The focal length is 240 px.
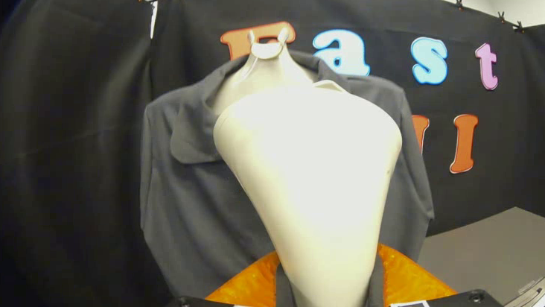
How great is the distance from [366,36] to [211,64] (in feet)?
2.130

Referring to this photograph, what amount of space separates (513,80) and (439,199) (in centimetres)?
106.1

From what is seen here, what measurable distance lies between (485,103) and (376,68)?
73.1 centimetres

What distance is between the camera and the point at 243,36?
2.706 ft

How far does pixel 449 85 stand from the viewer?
34.14 inches

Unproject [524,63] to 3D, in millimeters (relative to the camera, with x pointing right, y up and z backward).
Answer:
(1701, 722, -823)

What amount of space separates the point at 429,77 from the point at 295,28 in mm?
654

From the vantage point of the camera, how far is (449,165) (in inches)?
36.84

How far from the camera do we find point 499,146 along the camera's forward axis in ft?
3.043

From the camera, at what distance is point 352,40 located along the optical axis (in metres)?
0.836

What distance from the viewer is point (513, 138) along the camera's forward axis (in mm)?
919

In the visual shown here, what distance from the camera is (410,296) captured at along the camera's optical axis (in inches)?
2.88

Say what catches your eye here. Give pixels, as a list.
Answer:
- flat grey board (502, 247)
- garment steamer (310, 196)
- dark grey shirt (182, 196)

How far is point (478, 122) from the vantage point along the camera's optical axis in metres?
0.902

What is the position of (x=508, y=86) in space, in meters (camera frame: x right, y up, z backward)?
(1.406, 0.465, -0.866)
